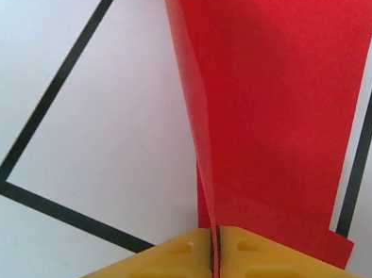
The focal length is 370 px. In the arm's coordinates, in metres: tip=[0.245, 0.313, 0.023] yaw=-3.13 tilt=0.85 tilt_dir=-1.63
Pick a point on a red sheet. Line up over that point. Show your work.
Red sheet: at (270, 51)
Where the gripper would land: (212, 250)
Error right in the image ≈ 0.021 m
Error up in the image ≈ 0.064 m
Image right, in the arm's axes = (cos(yaw), sin(yaw)) = (cos(-3.13), sin(-3.13)) = (-1.000, -0.012)
Image up, in the arm's axes = (-sin(yaw), cos(yaw)) = (0.012, -1.000)
Move = error right × image right + error up × image up = 0.021 × (-1.000, -0.012) + 0.064 × (0.012, -1.000) = (-0.020, -0.064) m
New position = tip + move = (0.245, 0.313) + (-0.020, -0.064) = (0.225, 0.249) m
Length of the move = √((-0.020)² + (-0.064)²) = 0.067 m
Already lined up (within 0.02 m)? 0.067 ≥ 0.02, so no
